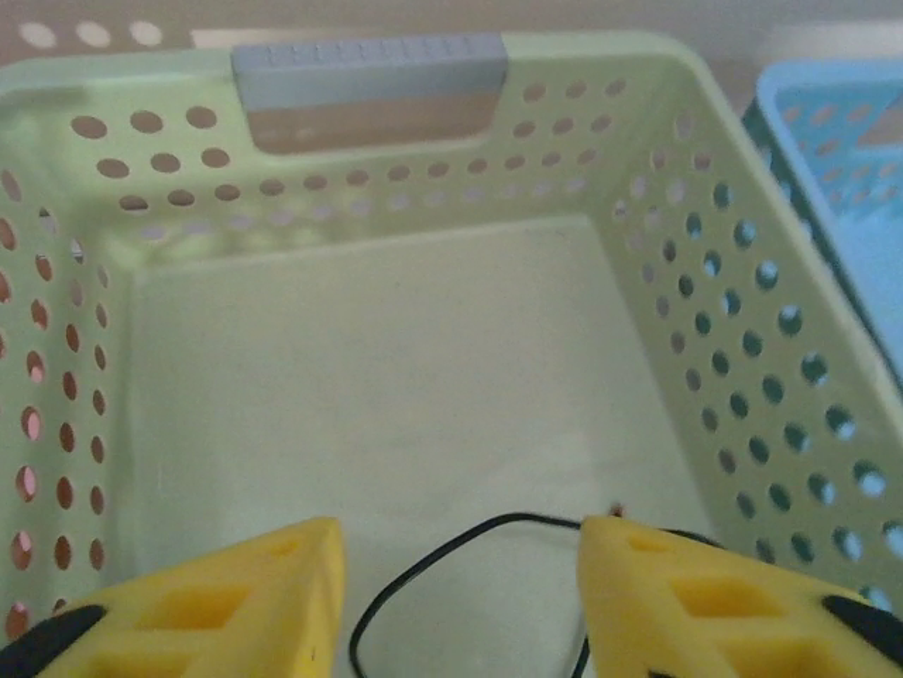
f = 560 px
Quick one: in the image, is the blue basket at pixel x=816, y=113 right of the pale green basket at pixel x=184, y=401 or left of it?
[A] left
[B] right
B
To place the pale green basket at pixel x=184, y=401 at the blue basket at pixel x=816, y=113, would a person move it down or up in the picture?
[A] up
[B] down
A
Suppose the gripper extends 0.078m forward. Do the fingertips end up short of the point level with the blue basket at pixel x=816, y=113?
[A] Yes
[B] No
A
Does 0.05m of forward motion undershoot the pale green basket at pixel x=184, y=401, in terms of where the gripper's fingertips end up?
[A] No
[B] Yes
B
